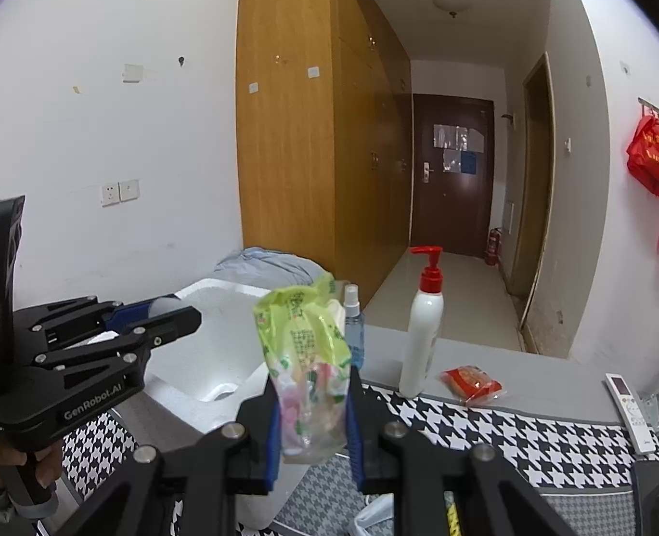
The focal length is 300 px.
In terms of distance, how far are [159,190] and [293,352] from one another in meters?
1.320

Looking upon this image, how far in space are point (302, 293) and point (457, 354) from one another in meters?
0.419

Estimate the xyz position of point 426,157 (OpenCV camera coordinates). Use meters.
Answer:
(1.241, -1.427, 3.442)

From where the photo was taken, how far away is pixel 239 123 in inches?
58.55

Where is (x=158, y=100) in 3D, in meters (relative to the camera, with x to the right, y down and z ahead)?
(-0.740, -0.776, 1.003)

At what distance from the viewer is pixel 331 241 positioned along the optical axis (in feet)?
4.953

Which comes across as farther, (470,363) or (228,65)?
(228,65)

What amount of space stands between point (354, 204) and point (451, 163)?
2.349 meters

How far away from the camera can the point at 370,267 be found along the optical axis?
7.285 ft

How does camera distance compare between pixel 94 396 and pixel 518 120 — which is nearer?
pixel 94 396

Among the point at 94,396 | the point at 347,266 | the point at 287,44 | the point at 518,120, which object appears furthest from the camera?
the point at 518,120

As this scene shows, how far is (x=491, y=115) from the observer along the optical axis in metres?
2.904

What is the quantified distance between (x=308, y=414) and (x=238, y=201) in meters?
1.695

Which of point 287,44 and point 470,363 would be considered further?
point 287,44

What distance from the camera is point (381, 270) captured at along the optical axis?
2610mm

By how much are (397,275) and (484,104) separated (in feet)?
8.141

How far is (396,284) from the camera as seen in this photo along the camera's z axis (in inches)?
105.54

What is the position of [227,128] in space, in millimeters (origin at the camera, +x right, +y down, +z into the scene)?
(-547, -790, 1443)

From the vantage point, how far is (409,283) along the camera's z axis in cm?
270.9

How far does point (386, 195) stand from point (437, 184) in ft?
4.838

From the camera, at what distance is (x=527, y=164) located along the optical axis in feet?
6.797

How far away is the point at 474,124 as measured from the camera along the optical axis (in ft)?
9.995

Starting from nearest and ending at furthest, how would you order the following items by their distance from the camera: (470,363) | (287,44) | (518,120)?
(470,363)
(287,44)
(518,120)
